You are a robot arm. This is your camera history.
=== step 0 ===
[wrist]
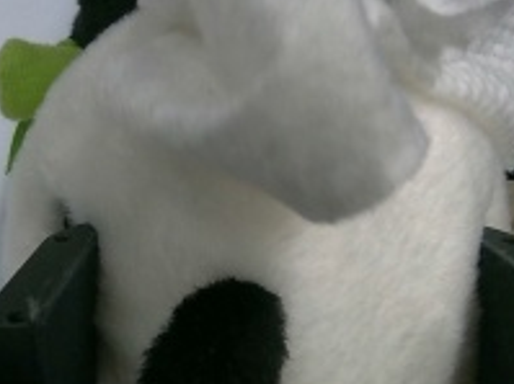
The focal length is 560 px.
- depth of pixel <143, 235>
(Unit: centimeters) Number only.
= 8.5
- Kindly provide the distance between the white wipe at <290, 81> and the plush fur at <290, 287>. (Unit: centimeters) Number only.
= 2.8
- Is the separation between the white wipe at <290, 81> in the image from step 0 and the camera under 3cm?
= no
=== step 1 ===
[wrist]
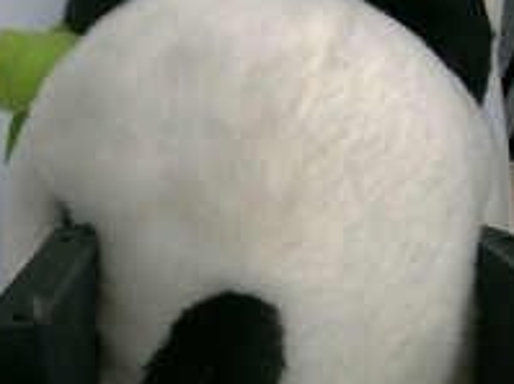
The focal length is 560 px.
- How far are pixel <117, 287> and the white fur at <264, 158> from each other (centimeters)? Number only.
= 3.2
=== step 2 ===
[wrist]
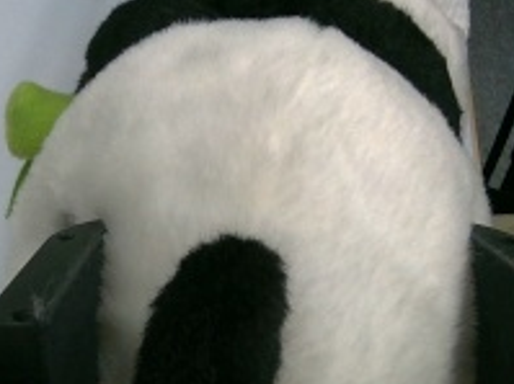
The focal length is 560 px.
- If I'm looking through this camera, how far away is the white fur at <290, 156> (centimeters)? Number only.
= 8.4
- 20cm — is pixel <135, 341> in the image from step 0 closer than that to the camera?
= yes
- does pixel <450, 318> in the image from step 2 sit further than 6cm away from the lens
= yes
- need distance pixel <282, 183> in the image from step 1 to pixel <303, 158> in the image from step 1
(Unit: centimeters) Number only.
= 0.5
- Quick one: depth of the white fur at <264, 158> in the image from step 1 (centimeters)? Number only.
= 8.1
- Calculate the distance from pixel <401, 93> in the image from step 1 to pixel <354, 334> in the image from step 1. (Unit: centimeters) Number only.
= 3.7
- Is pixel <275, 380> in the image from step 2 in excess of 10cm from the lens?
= no
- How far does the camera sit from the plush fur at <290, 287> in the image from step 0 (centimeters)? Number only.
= 7.8
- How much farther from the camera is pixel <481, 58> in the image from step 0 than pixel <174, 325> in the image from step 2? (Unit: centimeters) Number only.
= 2.6
